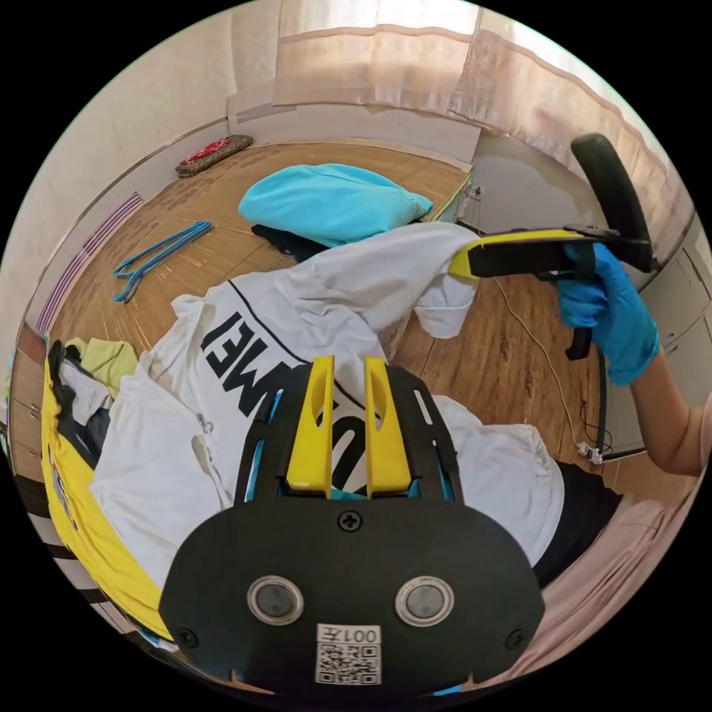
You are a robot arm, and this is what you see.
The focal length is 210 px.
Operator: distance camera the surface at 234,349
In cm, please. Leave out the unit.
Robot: 26.2
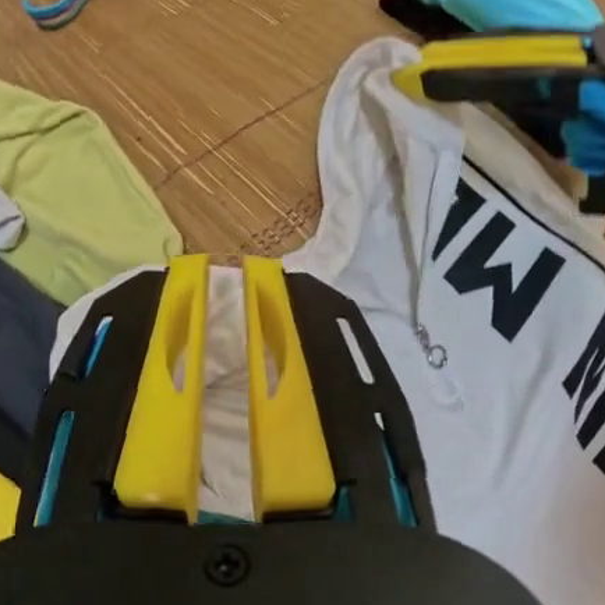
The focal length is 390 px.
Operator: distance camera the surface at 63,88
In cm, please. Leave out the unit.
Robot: 30.3
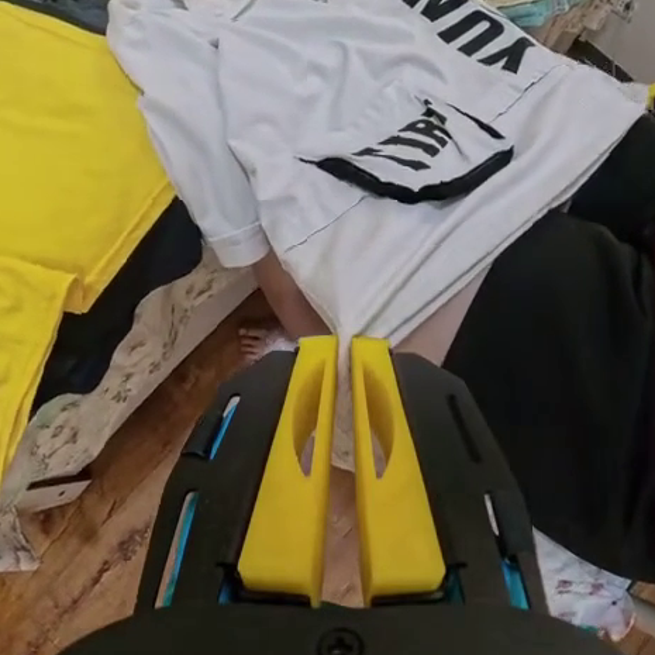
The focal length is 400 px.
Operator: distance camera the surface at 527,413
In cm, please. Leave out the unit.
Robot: 22.6
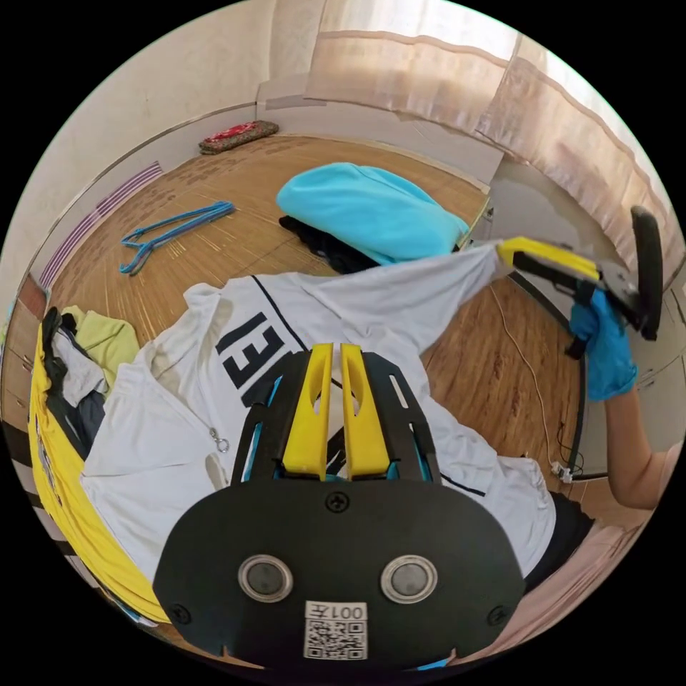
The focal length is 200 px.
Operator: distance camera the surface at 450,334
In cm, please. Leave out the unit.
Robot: 94.3
